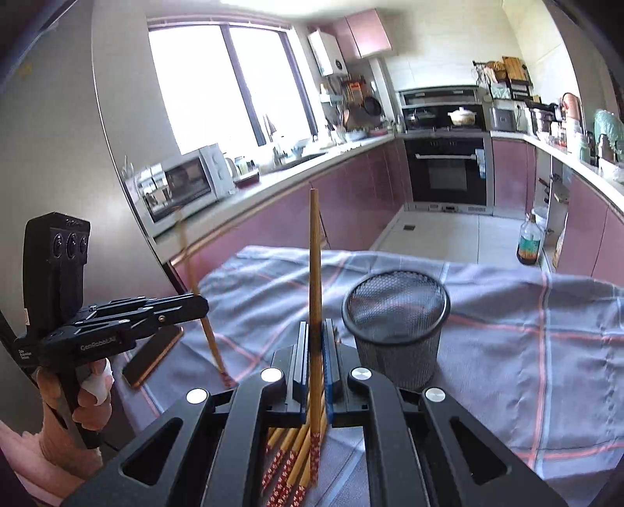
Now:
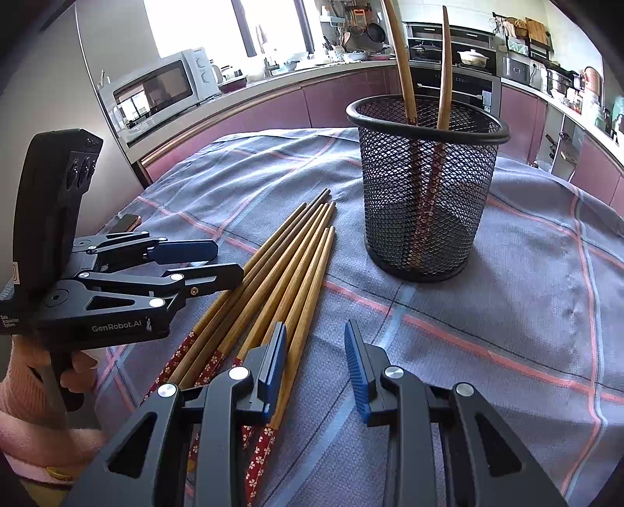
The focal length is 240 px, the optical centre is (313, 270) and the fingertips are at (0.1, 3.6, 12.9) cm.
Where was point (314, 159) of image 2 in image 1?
[324, 291]
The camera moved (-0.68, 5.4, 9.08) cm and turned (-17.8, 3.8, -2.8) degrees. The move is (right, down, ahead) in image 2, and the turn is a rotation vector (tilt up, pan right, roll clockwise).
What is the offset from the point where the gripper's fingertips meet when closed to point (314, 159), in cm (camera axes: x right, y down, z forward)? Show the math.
In image 1: (324, 291)
Lens distortion: too large to triangulate
Depth by eye ≈ 27.2 cm
Right of the camera ≈ 0.1 cm
Down from the camera ≈ -13.6 cm
Offset = (right, down, depth) - fingertips = (0.1, -13.6, 27.2) - (0.1, 3.6, 12.9) = (0.0, -17.2, 14.3) cm
Is that point where the fingertips would close? no
